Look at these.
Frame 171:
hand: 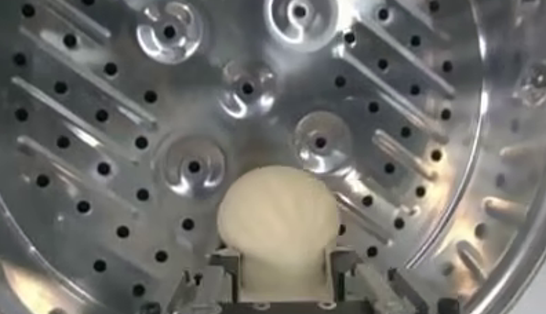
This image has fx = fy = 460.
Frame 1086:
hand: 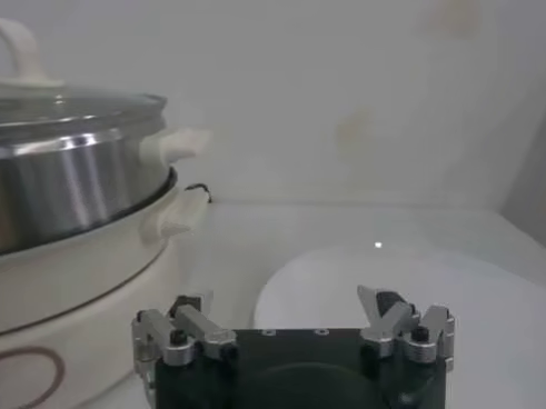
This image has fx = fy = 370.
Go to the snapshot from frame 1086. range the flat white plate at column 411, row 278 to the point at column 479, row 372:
14.0 cm
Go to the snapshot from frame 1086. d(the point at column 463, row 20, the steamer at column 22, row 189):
60.7 cm
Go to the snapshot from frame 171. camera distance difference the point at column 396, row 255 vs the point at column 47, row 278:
4.0 cm
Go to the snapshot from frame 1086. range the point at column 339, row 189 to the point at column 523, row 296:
33.3 cm
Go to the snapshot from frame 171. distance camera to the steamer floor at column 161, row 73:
24.2 cm
